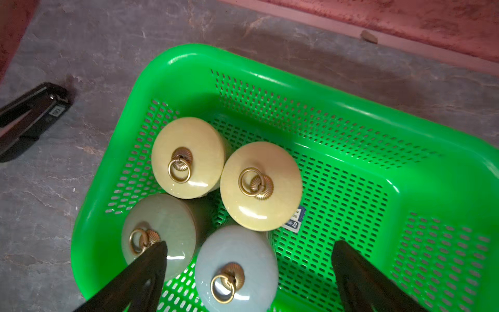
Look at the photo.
<question>To keep clear of the tea canister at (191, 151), which way should the gripper head, right or left, from the camera's view?</question>
<answer>right</answer>
<question>Seen from the wrist camera, if a straight sideways move brings the gripper against the tea canister, which side of the tea canister, right or left, gets touched?</question>
<answer>right</answer>
